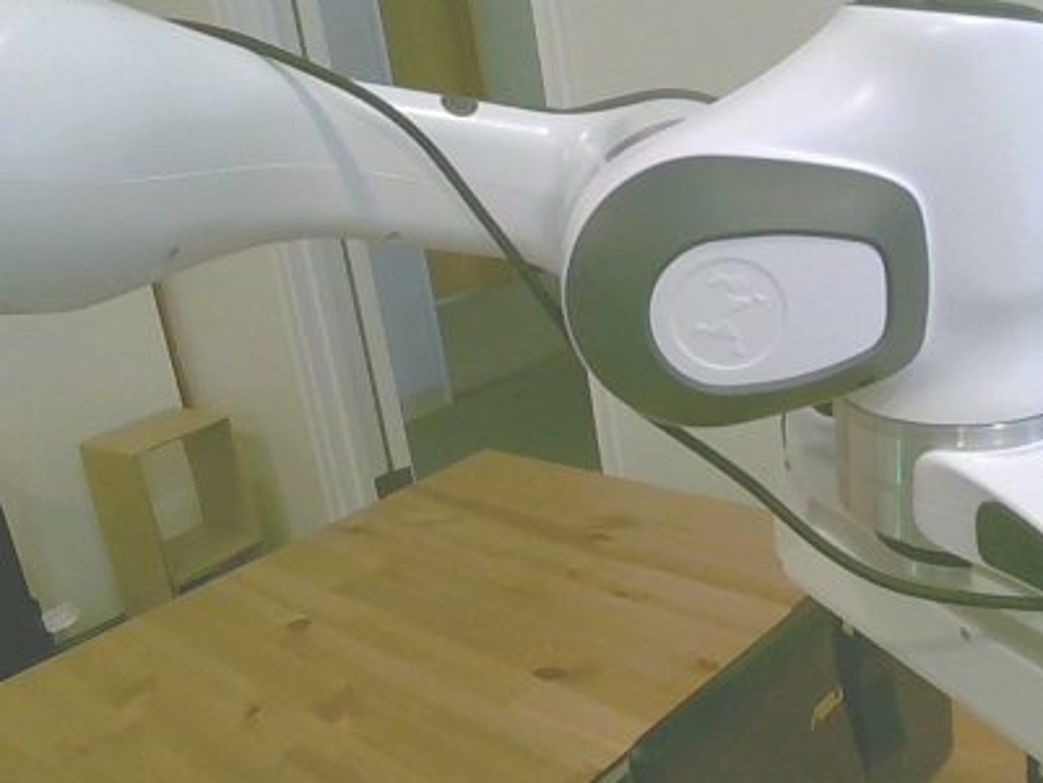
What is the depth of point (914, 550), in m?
0.360
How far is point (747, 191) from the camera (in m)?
0.286
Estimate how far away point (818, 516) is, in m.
0.436
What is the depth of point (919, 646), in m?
0.391
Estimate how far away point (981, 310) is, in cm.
31.2
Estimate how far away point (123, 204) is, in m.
0.301
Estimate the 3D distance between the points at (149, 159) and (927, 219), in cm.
23.3
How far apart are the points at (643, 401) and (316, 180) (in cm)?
15.9
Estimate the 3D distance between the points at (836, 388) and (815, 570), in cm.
16.0
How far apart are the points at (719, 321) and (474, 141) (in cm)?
15.1
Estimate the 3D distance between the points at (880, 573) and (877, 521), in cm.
5.9
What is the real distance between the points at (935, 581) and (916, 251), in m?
0.144
